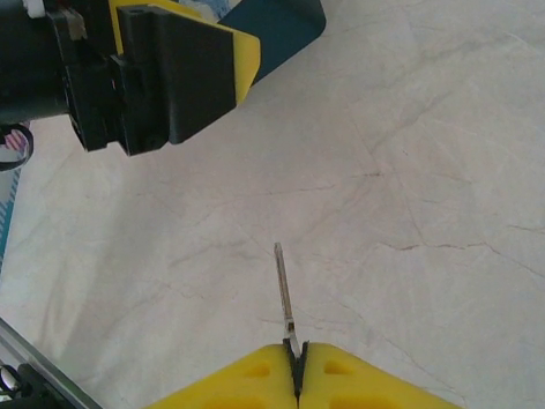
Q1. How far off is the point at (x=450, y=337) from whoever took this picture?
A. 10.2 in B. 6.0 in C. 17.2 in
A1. A

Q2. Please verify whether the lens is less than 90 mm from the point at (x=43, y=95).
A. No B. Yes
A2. A

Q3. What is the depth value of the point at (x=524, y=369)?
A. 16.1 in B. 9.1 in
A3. B

